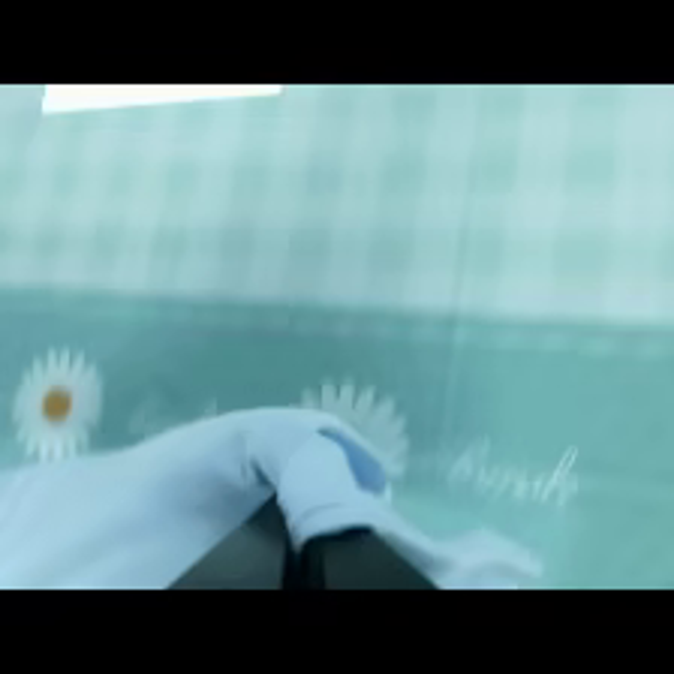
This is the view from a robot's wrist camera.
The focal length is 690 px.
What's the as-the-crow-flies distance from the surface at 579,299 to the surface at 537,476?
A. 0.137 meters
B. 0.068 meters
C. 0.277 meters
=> A
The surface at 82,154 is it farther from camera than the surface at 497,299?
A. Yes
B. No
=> A
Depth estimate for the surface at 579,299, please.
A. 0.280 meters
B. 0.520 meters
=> B
